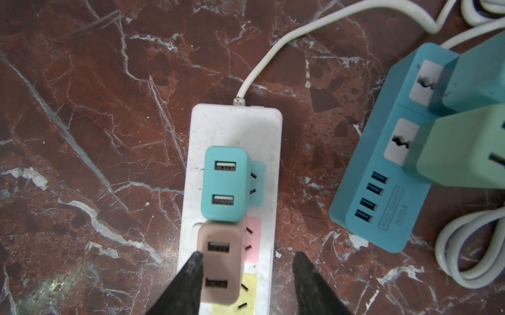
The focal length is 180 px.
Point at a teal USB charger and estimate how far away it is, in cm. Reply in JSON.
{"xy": [223, 185], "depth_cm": 10.2}
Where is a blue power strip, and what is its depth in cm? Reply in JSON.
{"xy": [383, 191], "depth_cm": 14.1}
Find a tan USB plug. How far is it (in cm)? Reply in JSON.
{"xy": [220, 269], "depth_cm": 9.9}
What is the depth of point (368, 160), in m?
0.144
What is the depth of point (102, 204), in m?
0.185
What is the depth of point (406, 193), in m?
0.139
